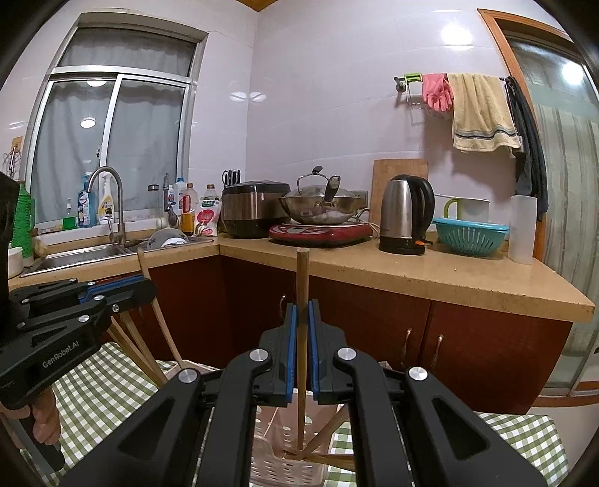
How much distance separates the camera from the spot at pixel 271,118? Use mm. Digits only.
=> 1327
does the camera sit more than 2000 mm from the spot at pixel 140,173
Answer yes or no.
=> no
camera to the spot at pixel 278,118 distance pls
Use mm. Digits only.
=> 1291
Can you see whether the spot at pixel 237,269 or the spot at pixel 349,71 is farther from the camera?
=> spot at pixel 349,71
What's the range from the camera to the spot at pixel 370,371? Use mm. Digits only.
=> 68
